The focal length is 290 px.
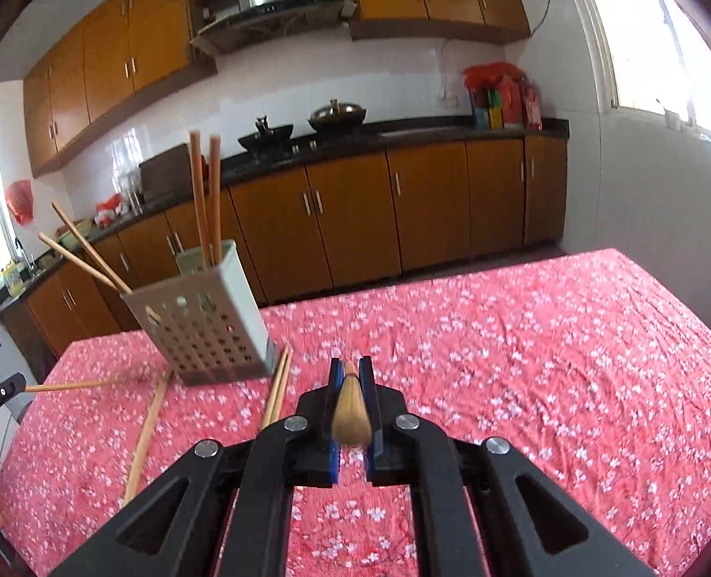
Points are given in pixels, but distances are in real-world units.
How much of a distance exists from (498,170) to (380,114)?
2.722 feet

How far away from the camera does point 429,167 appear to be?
4.252 feet

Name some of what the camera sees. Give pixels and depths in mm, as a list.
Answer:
- red flowered cloth (517,364): 260 mm
- single stick (150,423): 251 mm

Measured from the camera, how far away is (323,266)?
4.930 feet

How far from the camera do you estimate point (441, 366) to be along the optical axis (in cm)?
28.1

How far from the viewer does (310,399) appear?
0.091 metres

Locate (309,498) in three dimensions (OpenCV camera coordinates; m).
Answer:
(-0.035, 0.163, 0.181)

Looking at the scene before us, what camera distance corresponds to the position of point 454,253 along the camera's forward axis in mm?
1561

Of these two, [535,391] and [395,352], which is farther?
[395,352]

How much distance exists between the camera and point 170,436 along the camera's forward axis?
0.782ft

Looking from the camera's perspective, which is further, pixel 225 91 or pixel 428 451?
pixel 225 91

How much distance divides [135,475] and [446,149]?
1.535 meters

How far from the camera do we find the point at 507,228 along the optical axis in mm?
1513

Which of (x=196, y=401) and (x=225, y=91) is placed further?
(x=225, y=91)

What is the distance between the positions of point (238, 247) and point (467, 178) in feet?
4.006

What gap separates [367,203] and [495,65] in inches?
56.28

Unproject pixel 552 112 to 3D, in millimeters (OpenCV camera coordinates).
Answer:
(1252, -1125, 1272)

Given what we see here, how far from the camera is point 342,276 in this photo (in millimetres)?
1547
